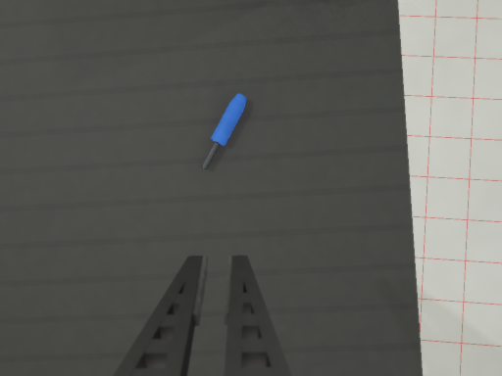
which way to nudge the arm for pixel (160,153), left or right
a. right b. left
b
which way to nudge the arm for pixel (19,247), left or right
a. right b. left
b
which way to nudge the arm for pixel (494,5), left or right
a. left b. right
b
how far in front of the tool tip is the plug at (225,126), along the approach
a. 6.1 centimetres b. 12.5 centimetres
b
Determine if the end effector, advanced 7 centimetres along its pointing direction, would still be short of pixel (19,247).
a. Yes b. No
a
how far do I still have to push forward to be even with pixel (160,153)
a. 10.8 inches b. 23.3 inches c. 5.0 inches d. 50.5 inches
c
